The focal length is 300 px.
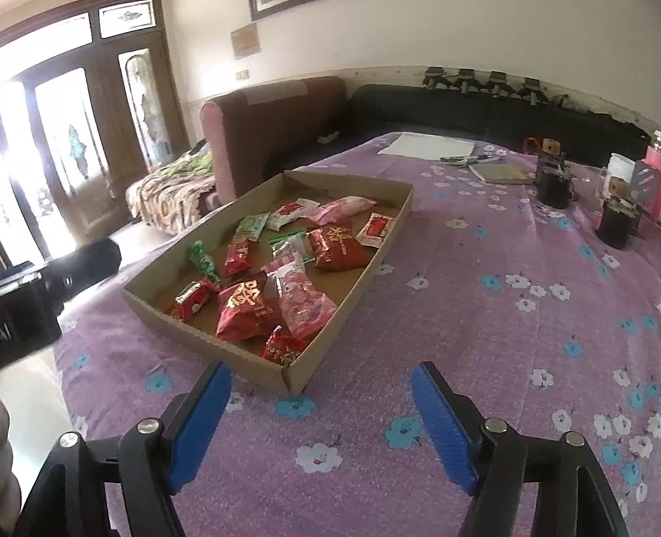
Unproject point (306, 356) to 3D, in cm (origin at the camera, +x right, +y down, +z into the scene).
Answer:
(-1.4, 5.2, 17.5)

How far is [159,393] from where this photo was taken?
0.186 m

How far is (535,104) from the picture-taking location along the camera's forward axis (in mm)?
1069

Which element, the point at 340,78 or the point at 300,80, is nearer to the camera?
the point at 300,80

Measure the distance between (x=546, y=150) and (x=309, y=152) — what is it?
4.188 feet

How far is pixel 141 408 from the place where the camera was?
172mm

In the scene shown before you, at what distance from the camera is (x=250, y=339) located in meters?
0.228

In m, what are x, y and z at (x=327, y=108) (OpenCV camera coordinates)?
(-0.012, -0.971, 1.654)

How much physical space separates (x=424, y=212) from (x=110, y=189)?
3130mm

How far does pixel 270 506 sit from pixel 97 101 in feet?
10.855

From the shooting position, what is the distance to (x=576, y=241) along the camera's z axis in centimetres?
29.1

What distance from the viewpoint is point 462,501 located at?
11.7 cm

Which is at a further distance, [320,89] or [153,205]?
[153,205]

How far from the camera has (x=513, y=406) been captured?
15.9 centimetres

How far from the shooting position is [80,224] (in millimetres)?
2178

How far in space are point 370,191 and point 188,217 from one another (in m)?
1.685

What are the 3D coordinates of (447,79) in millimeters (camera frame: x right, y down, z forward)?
(646, -1037, 1333)

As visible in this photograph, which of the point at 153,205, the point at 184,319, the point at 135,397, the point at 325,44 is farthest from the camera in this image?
the point at 153,205

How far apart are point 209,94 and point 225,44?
59.4cm

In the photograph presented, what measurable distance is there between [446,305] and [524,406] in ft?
0.361

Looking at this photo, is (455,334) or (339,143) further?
(339,143)

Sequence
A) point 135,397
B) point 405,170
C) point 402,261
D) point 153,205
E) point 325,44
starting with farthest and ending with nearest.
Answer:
1. point 153,205
2. point 325,44
3. point 405,170
4. point 402,261
5. point 135,397

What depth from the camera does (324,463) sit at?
147mm
